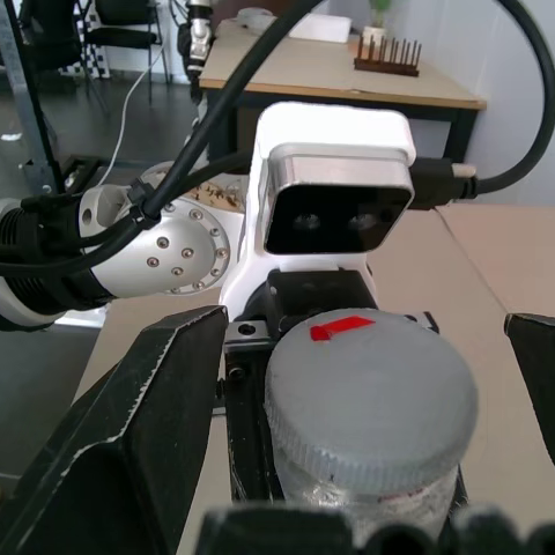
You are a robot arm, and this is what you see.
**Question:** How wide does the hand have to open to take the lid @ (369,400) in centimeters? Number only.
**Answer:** 4

